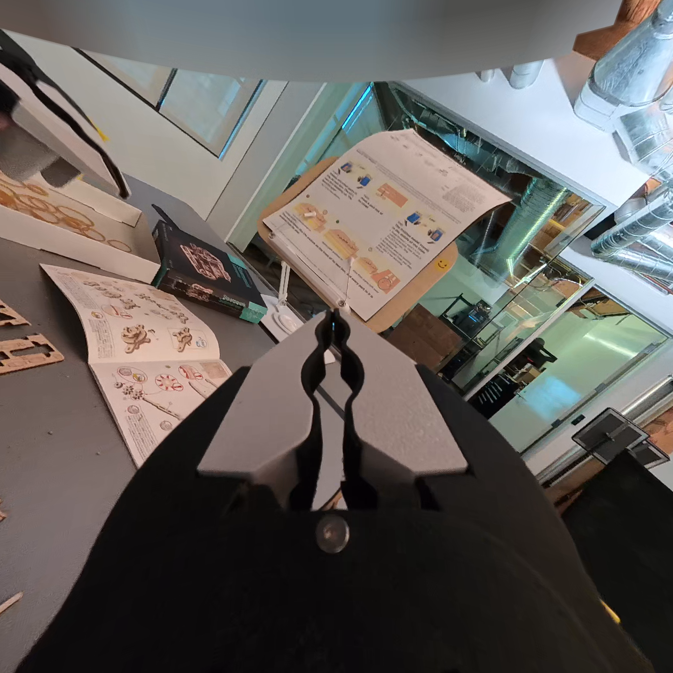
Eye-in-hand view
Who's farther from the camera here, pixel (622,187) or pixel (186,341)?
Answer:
Pixel (622,187).
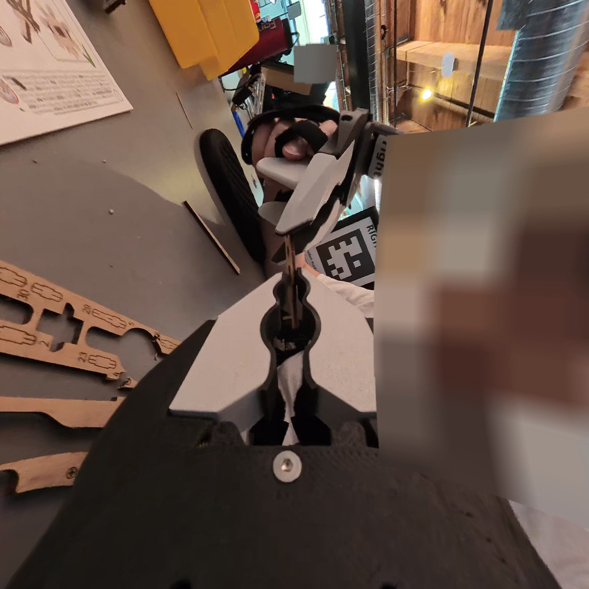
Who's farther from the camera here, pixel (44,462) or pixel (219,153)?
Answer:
Pixel (219,153).
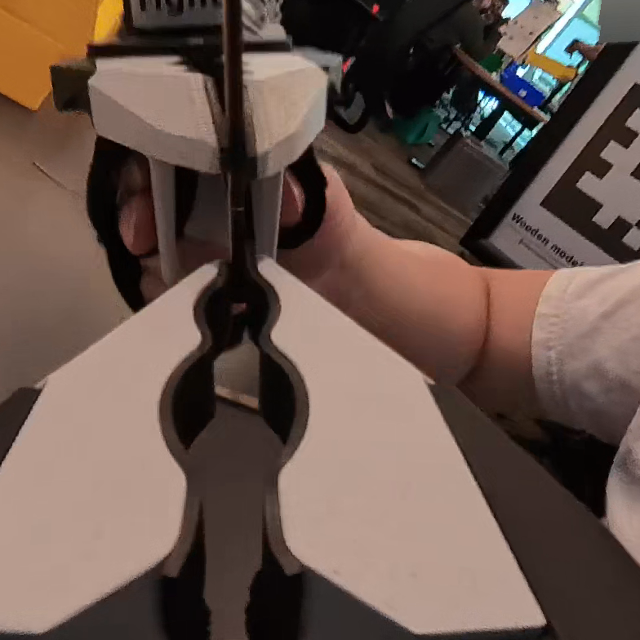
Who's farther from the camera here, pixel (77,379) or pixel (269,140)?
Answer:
Pixel (269,140).
